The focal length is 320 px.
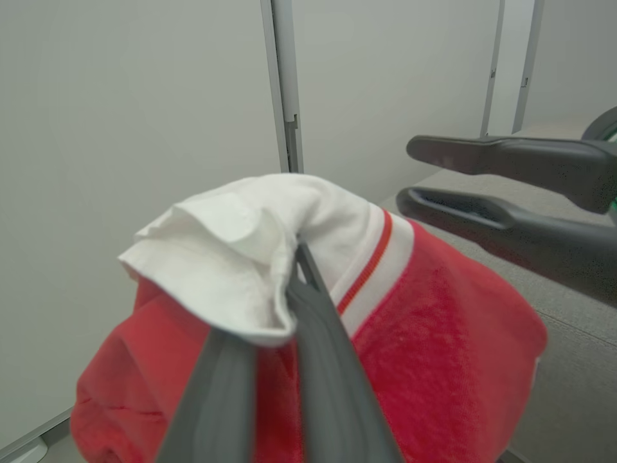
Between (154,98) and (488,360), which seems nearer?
(488,360)

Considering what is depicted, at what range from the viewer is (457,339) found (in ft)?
0.351

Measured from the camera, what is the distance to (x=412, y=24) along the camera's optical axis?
35.58 inches

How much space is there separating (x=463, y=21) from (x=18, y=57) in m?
1.253

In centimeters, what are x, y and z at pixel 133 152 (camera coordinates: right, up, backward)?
(-30.8, 13.9, -52.8)

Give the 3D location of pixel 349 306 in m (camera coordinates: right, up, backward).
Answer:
(0.013, -0.023, -0.101)

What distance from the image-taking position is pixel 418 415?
10.0cm

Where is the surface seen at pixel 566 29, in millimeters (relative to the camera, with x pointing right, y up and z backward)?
(877, 684, -1062)

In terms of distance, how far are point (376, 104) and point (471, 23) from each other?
560 mm

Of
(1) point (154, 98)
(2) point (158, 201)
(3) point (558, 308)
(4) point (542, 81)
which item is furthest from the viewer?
(4) point (542, 81)

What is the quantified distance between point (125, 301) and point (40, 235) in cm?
20.1

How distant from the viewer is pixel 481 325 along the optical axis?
113 millimetres

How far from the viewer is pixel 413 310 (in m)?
0.108

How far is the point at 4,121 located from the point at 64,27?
0.160 m

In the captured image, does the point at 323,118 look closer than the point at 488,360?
No

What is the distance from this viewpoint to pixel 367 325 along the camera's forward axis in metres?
0.103

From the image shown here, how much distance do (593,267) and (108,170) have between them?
23.82 inches

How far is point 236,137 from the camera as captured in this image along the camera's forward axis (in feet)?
2.144

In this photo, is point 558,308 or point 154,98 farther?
point 154,98

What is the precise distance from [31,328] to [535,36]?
1.695 m

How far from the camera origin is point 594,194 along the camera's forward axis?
12.3 cm

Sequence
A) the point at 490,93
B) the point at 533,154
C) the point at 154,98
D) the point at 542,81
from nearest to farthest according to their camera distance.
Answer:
the point at 533,154 → the point at 154,98 → the point at 542,81 → the point at 490,93

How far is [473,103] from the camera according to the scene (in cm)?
131.7
